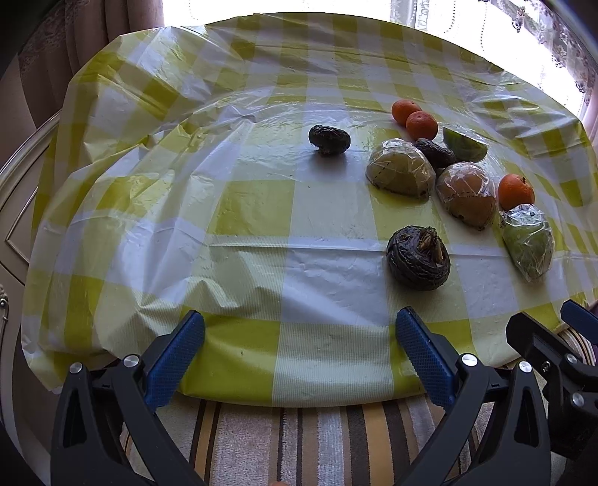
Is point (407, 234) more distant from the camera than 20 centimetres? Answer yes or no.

no

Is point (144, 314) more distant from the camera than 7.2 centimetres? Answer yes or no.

yes

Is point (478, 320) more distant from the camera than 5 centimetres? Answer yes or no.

yes

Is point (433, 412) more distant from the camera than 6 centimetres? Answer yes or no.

yes

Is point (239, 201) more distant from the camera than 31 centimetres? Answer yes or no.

no

